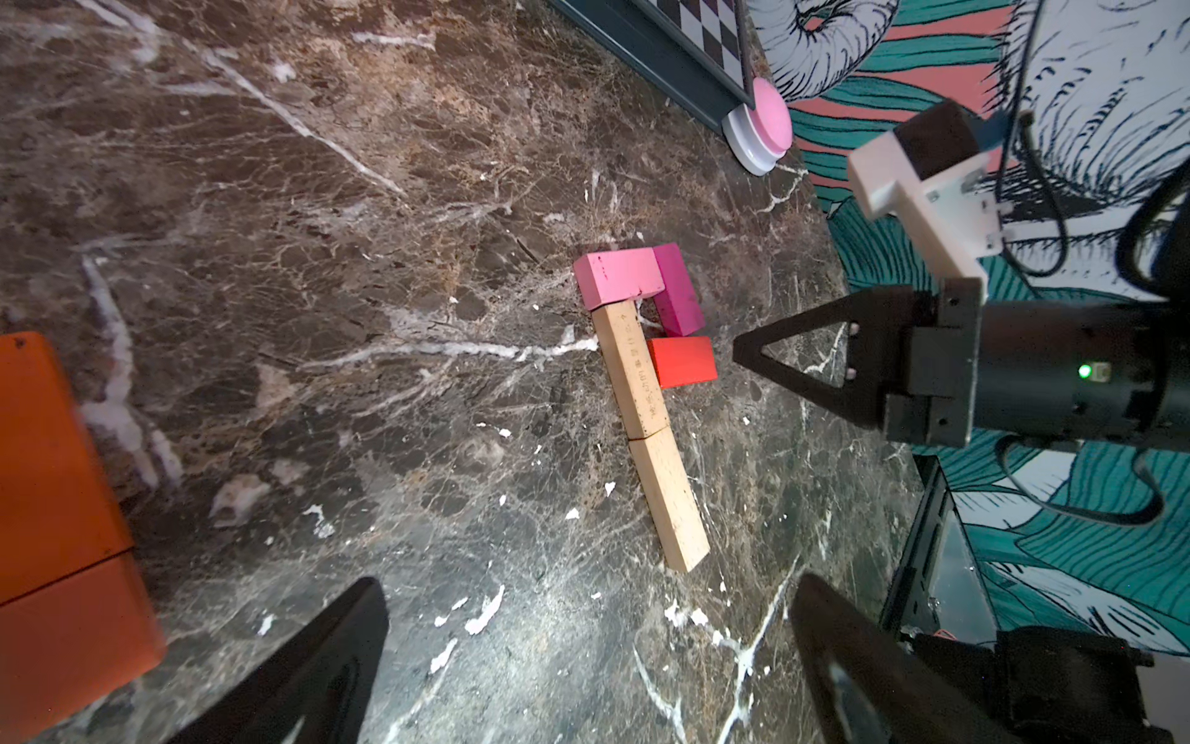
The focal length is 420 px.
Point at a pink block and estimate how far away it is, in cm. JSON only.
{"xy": [617, 274], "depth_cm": 25.3}
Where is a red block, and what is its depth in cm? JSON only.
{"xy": [683, 358], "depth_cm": 27.2}
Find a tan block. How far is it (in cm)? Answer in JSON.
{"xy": [654, 453], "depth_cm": 24.1}
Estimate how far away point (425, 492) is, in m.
0.176
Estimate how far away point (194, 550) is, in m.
0.131
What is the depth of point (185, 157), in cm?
15.0
